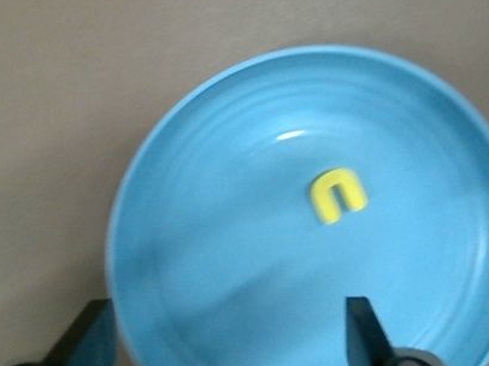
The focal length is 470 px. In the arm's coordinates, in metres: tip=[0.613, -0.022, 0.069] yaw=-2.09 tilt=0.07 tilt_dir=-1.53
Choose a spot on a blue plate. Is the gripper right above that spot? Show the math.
Blue plate: pixel (231, 270)
Where the gripper would land: (229, 249)
Error right in the picture ≈ 0.001 m
Error up in the picture ≈ -0.011 m
Picture right, in the arm's axes = (cos(yaw), sin(yaw)) = (cos(-2.09), sin(-2.09)) = (-0.496, -0.868)
Picture up, in the arm's axes = (-sin(yaw), cos(yaw)) = (0.868, -0.496)
Move = error right × picture right + error up × picture up = 0.001 × (-0.496, -0.868) + (-0.011) × (0.868, -0.496) = (-0.010, 0.005) m
Target = tip + move = (0.613, -0.022) + (-0.010, 0.005) = (0.603, -0.017) m
Length of the move = √((-0.010)² + 0.005²) = 0.011 m
Lined up (within 0.02 m)? 0.011 < 0.02, so yes
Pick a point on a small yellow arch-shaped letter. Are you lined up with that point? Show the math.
Small yellow arch-shaped letter: pixel (342, 179)
Where the gripper would land: (229, 249)
Error right in the picture ≈ 0.055 m
Error up in the picture ≈ 0.035 m
Picture right, in the arm's axes = (cos(yaw), sin(yaw)) = (cos(-2.09), sin(-2.09)) = (-0.496, -0.868)
Picture up, in the arm's axes = (-sin(yaw), cos(yaw)) = (0.868, -0.496)
Move = error right × picture right + error up × picture up = 0.055 × (-0.496, -0.868) + 0.035 × (0.868, -0.496) = (0.003, -0.065) m
Target = tip + move = (0.613, -0.022) + (0.003, -0.065) = (0.616, -0.087) m
Length of the move = √(0.003² + (-0.065)²) = 0.065 m
Lined up (within 0.02 m)? 0.065 ≥ 0.02, so no
